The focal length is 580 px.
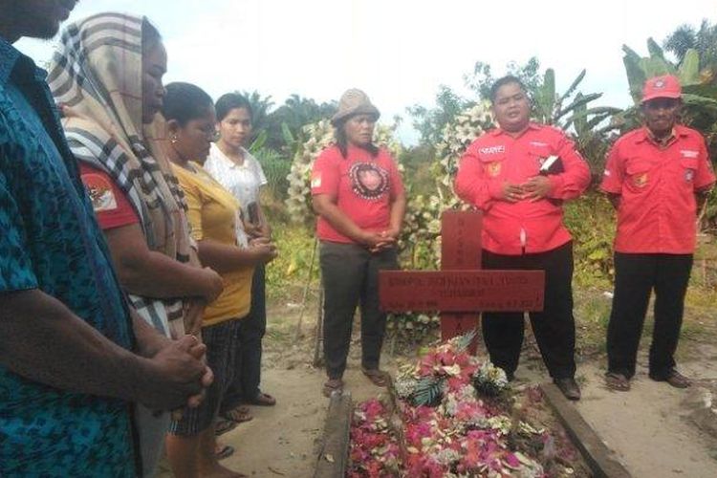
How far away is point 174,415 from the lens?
1617 mm

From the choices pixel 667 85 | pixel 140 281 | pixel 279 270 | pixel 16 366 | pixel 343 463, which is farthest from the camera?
pixel 279 270

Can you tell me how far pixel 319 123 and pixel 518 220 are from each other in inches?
71.5

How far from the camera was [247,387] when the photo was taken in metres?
3.91

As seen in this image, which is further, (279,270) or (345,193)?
(279,270)

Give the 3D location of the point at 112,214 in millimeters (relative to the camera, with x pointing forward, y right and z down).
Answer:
(1418, -603, -60)

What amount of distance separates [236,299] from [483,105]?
2758mm

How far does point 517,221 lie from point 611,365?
4.47 feet

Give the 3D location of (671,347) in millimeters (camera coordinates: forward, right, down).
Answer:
(4062, 2198, 762)

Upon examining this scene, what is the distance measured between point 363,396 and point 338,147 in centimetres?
173

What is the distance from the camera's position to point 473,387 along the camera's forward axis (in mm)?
2996

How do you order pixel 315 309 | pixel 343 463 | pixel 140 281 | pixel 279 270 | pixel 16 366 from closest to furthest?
pixel 16 366 → pixel 140 281 → pixel 343 463 → pixel 315 309 → pixel 279 270

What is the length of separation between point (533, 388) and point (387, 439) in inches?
39.7

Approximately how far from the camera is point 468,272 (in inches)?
135

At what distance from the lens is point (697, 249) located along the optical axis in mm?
6809

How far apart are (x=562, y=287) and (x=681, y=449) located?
3.64 feet

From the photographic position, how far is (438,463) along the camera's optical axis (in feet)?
7.99

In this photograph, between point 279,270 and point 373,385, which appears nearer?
point 373,385

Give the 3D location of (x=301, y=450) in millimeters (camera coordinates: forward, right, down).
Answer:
(3346, -329, 1224)

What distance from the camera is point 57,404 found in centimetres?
101

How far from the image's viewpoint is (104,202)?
1406mm

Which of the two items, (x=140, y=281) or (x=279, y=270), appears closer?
(x=140, y=281)

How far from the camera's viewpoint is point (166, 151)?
227 centimetres
